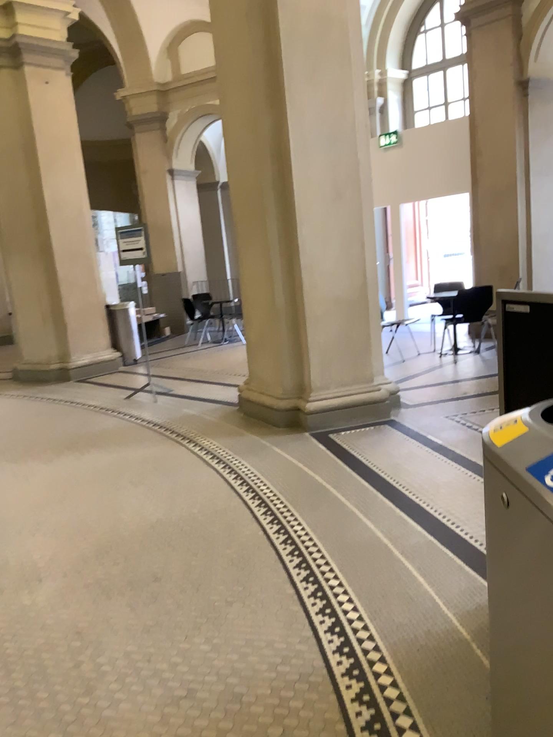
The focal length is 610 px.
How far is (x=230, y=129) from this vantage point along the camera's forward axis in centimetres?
486

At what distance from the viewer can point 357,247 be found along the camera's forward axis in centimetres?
472

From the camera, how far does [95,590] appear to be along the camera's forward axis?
272 centimetres

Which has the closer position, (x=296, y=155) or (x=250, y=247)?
(x=296, y=155)

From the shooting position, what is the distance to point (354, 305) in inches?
188

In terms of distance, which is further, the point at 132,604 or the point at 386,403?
the point at 386,403

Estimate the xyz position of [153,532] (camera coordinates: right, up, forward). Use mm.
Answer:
(-661, -879, 3248)

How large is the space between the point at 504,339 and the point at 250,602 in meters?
1.44

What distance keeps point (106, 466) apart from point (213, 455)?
76 cm

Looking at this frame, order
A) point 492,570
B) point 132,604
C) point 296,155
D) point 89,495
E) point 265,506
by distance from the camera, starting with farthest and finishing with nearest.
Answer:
point 296,155, point 89,495, point 265,506, point 132,604, point 492,570

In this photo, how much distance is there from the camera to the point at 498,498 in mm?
1115

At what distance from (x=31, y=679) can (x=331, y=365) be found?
317 cm

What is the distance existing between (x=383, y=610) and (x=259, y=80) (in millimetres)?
3835

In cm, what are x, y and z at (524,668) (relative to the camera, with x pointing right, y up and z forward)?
(43, -52, 106)

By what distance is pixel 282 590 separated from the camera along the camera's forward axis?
2.58m

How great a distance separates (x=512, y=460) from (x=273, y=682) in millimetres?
1347

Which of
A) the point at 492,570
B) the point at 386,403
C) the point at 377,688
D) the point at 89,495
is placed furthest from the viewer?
the point at 386,403

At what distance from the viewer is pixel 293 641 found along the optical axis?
2229mm

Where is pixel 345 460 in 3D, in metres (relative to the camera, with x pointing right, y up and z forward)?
(0.45, -0.63, 4.10)

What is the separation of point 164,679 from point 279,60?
401 centimetres

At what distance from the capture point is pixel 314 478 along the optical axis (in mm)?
3818

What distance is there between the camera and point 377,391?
4.93 m

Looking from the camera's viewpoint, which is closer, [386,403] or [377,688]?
[377,688]
